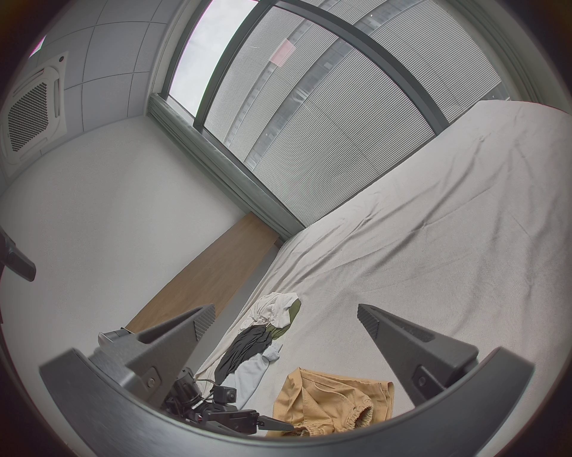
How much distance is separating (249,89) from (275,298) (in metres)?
1.535

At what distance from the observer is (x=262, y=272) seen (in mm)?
1305

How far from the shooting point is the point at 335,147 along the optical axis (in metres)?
1.031

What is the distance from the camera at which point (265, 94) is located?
3.229 ft

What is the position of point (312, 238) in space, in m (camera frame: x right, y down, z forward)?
(0.180, 0.062, 1.025)

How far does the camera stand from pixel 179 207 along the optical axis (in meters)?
1.175

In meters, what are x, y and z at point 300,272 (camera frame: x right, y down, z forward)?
(0.075, 0.216, 0.760)

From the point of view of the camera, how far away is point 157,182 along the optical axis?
1126 mm

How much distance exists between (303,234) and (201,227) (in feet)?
2.852

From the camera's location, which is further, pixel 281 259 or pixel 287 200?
pixel 287 200

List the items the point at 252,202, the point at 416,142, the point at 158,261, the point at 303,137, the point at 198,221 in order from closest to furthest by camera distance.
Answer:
the point at 416,142
the point at 158,261
the point at 303,137
the point at 198,221
the point at 252,202

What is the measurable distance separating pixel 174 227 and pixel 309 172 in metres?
1.187

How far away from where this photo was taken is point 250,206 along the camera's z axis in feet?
4.825

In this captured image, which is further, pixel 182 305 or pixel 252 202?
pixel 252 202

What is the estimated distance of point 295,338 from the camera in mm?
419

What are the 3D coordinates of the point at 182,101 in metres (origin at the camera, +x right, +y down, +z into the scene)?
(-1.219, -1.513, 1.280)

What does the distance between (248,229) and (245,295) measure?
0.586 meters

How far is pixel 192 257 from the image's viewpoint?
3.491 ft

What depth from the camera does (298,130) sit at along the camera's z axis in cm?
106.9

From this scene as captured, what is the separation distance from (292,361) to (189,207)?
4.490ft

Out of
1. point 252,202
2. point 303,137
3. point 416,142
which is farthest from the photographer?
point 252,202

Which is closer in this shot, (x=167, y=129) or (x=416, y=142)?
(x=416, y=142)

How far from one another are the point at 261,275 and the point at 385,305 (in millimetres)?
1112
